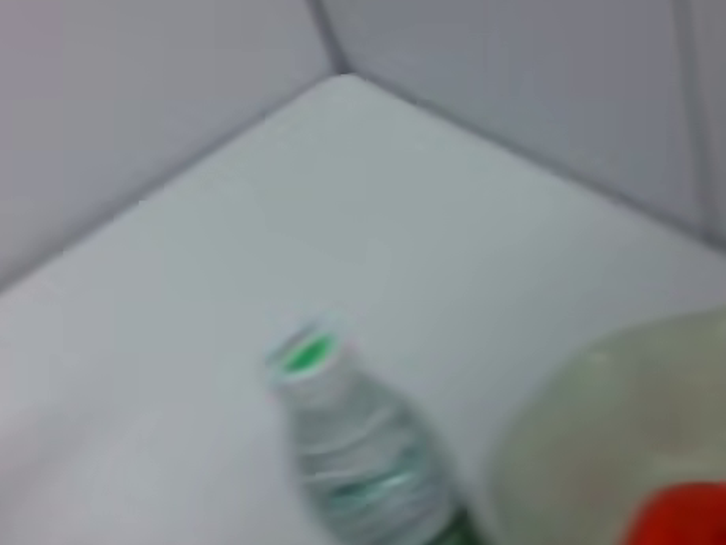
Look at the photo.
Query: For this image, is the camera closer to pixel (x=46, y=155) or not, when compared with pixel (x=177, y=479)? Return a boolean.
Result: False
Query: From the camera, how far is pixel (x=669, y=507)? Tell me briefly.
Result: Estimated at 376 millimeters.
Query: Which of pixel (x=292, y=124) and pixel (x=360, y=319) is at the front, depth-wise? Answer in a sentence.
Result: It looks like pixel (x=360, y=319) is nearer.
